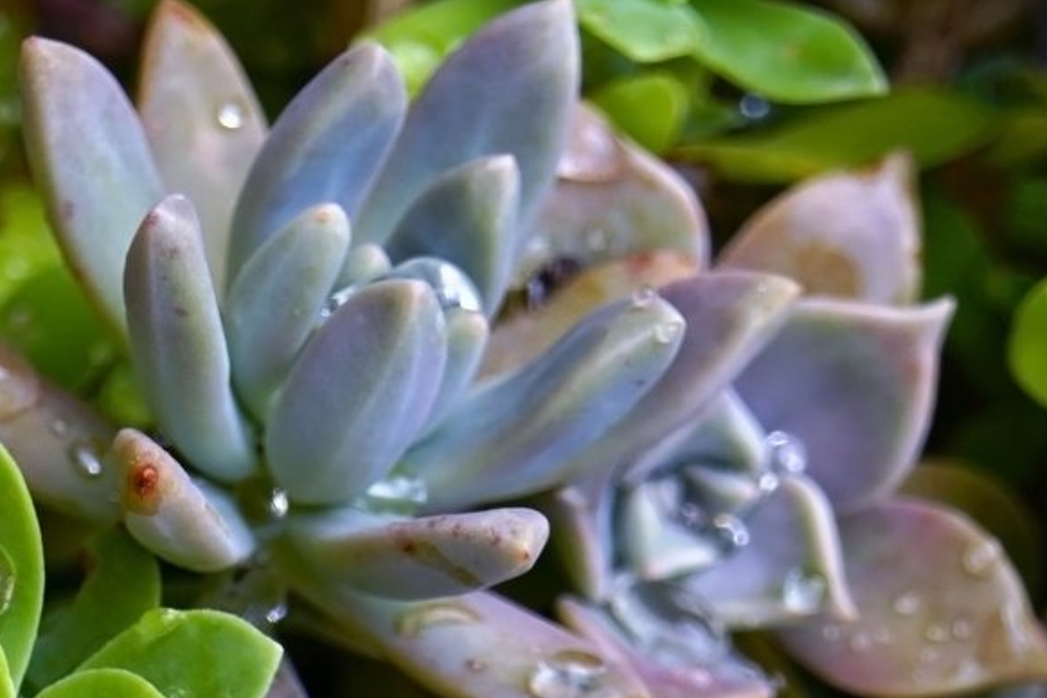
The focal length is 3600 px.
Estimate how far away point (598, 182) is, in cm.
27.8
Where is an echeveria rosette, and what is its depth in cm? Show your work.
Location: (340, 344)
Edges: (29, 155), (590, 475)
Span in the image = √((590 - 29)² + (475 - 155)²) = 646 px
True span ≈ 4.6 cm
Distance from the camera = focal length · true span / span in the image = 3600 · 4.6 / 646 = 25.6 cm
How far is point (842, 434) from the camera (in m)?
0.285
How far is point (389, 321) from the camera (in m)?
0.239
